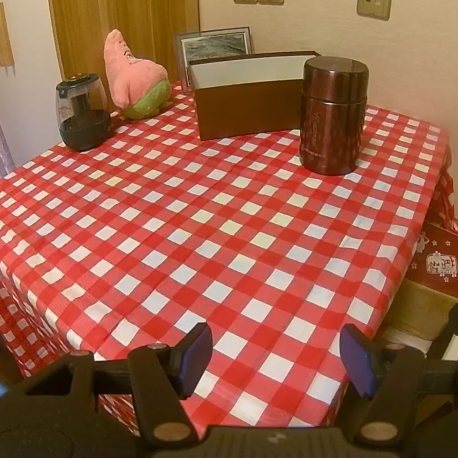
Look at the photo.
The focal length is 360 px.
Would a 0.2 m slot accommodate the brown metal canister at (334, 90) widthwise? yes
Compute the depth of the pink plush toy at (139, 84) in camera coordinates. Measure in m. 0.723
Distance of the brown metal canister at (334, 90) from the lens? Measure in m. 0.514
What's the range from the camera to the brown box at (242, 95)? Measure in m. 0.659
